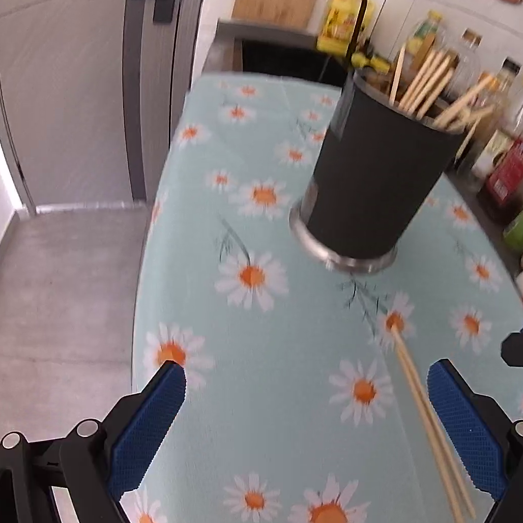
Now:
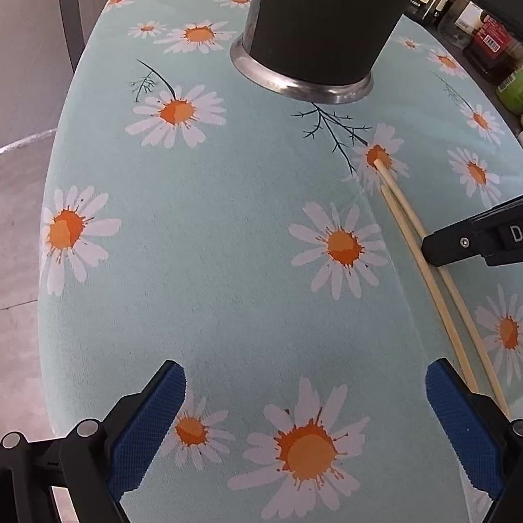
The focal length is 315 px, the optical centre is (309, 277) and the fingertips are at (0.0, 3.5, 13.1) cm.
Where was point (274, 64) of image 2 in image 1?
[324, 240]
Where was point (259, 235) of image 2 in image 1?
[309, 381]
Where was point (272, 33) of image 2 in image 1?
[325, 217]
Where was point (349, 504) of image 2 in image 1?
out of view
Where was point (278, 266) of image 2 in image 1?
[320, 403]
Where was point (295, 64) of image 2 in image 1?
[340, 241]
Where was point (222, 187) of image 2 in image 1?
[286, 345]
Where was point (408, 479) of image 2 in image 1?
out of view
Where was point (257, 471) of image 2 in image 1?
out of view
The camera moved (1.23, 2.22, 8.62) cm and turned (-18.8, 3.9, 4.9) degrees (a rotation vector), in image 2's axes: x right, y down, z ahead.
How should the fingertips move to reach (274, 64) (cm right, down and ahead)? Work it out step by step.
Match in image 1: (324, 240)
Lens distortion: too large to triangulate
Estimated depth ~ 18.0 cm
Right of the camera ~ -2.4 cm
Down from the camera ~ -14.6 cm
From the fingertips = (right, down, depth) - fingertips = (-2.4, -14.6, 18.0) - (0.0, 3.5, 13.1) = (-2.4, -18.1, 4.9) cm
Would the fingertips close on that exact spot? no
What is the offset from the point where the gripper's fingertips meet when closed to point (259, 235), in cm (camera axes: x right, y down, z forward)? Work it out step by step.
Match in image 1: (309, 381)
Lens distortion: too large to triangulate
Estimated depth ~ 15.4 cm
Right of the camera = (x - centre x) * depth / focal length = (259 - 309) * 15.4 / 315 = -2.4 cm
Down from the camera = (y - centre y) * depth / focal length = (235 - 277) * 15.4 / 315 = -2.1 cm
From the fingertips = (right, down, depth) - fingertips = (-2.4, -2.1, 15.4) - (0.0, 3.5, 13.1) = (-2.4, -5.6, 2.3) cm
Would the fingertips close on that exact spot? no
